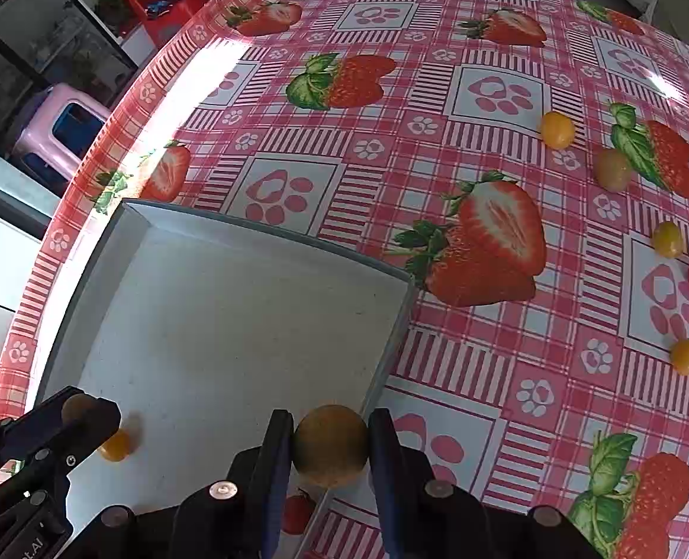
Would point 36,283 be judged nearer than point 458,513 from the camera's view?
No

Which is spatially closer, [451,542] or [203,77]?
[451,542]

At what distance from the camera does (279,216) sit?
22.1 centimetres

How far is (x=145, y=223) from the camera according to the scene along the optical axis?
24.2 cm

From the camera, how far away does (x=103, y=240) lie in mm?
213

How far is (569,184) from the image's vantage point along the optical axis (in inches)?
7.28

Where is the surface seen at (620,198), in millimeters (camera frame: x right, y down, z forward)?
(169, -57, 174)

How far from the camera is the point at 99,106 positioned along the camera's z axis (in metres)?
1.071

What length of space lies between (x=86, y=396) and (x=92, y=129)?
1.470m

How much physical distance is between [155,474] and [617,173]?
32.3 centimetres

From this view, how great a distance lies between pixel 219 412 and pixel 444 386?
117mm

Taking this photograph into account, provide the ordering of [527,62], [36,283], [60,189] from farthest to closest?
[60,189]
[527,62]
[36,283]

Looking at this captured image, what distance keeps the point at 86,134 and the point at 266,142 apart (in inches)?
53.67

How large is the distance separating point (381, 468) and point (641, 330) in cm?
16.2

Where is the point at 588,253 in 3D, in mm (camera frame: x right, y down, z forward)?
(133, -19, 167)

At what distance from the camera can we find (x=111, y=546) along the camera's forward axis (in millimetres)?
47

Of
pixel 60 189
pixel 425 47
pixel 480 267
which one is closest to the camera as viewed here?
pixel 480 267

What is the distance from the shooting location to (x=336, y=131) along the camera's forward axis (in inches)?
9.38

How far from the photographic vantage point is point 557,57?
9.04 inches

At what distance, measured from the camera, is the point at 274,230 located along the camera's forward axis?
0.174 metres

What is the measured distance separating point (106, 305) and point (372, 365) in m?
0.196

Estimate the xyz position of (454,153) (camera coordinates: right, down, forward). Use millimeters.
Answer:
(68, -80, 210)

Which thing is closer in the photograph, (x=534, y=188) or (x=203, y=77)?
(x=534, y=188)
